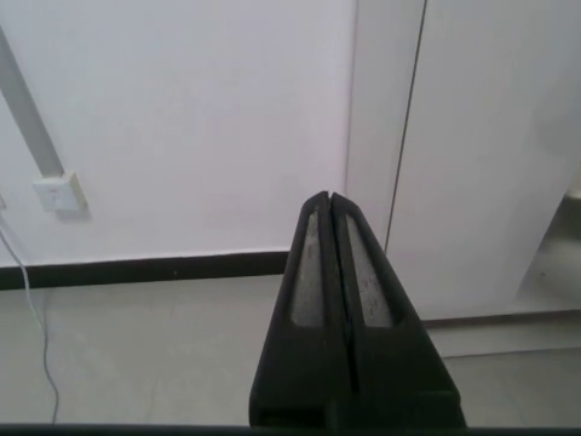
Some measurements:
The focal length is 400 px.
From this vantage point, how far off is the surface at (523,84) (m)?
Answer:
0.378 metres
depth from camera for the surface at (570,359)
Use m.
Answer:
0.678 metres
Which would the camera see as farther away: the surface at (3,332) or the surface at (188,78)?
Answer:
the surface at (3,332)
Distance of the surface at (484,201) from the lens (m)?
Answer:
0.463 metres
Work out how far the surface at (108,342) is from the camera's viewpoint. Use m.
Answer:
0.698 metres
